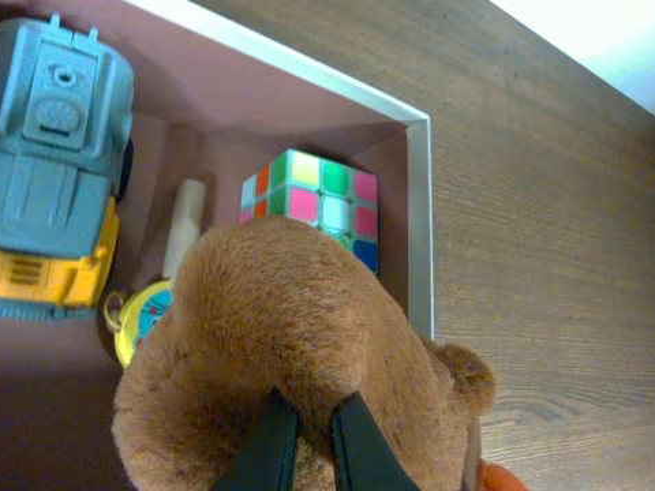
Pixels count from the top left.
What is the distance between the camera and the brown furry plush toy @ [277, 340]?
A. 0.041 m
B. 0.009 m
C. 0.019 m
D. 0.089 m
D
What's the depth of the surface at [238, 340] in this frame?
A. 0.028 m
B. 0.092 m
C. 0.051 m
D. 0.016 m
B
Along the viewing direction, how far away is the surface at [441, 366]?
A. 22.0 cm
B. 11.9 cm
B
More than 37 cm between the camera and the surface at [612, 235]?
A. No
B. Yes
B
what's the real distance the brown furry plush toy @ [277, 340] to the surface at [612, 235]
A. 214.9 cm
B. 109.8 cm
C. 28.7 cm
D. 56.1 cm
D
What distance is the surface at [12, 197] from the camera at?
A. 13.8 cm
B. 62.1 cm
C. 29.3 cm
A
